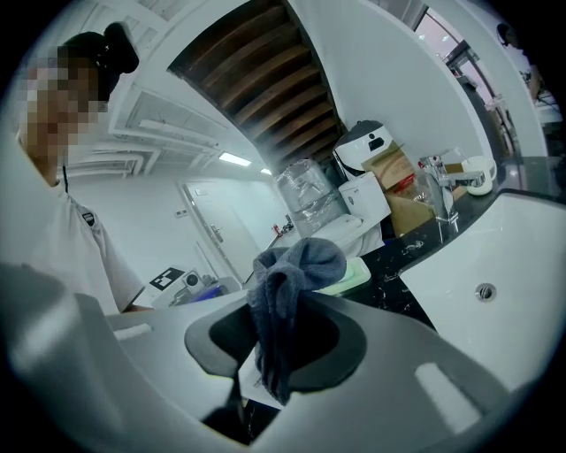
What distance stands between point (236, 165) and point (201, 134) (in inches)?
75.76

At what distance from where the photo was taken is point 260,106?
1.245m

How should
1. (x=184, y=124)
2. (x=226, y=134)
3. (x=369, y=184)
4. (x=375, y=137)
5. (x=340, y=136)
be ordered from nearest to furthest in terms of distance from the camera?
1. (x=369, y=184)
2. (x=375, y=137)
3. (x=184, y=124)
4. (x=340, y=136)
5. (x=226, y=134)

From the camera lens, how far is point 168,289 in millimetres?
150

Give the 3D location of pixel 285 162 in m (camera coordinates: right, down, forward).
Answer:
(0.073, -1.031, 2.171)

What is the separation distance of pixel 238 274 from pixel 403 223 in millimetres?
2204

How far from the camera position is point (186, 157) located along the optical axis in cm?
194.3

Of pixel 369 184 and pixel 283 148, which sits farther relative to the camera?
pixel 283 148

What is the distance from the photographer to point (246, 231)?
285.5cm

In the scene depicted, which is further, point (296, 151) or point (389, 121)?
point (296, 151)

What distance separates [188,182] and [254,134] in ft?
4.650

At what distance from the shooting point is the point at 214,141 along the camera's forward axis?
196.5cm

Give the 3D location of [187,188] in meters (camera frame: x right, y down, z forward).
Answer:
(-1.566, -0.577, 1.941)

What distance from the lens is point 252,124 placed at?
1.496 meters

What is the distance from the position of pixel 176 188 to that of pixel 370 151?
257.0 centimetres

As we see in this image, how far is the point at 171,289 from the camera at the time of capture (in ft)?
0.501

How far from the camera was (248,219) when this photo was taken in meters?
3.135

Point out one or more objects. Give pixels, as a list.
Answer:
- cloth (288, 284)
